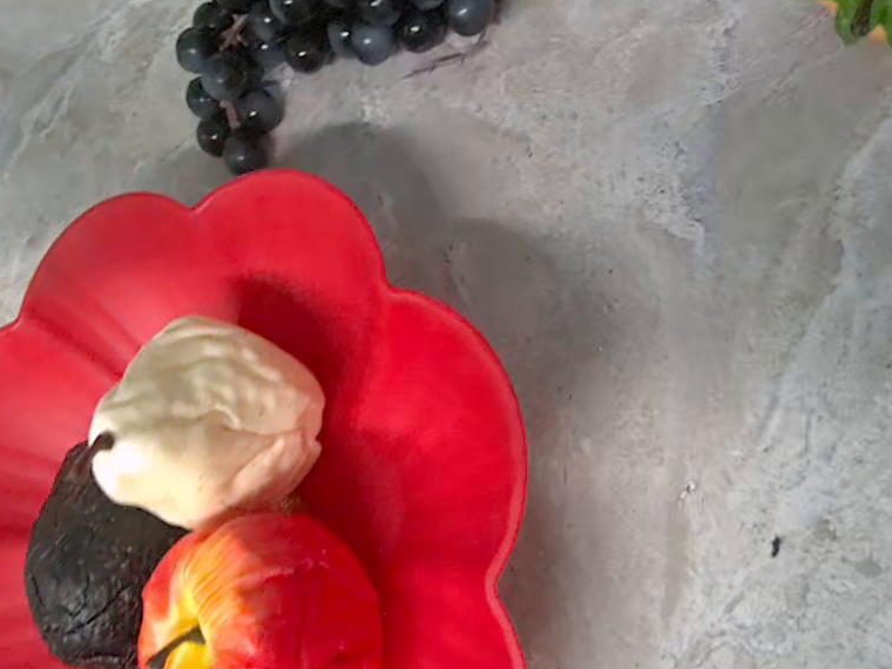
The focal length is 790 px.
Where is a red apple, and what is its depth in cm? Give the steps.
Location: (258, 646)
Opposite edges: (140, 642), (380, 642)
Size in the image = 380 - 140 = 240 px
True size ≈ 7.2 cm
Depth = focal length × true size / size in the image = 790 × 7.2 / 240 = 23.7 cm
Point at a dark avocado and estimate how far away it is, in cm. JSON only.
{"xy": [102, 542], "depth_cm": 26.9}
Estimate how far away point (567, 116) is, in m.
0.291
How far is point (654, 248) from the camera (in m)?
0.267
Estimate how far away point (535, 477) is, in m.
0.264
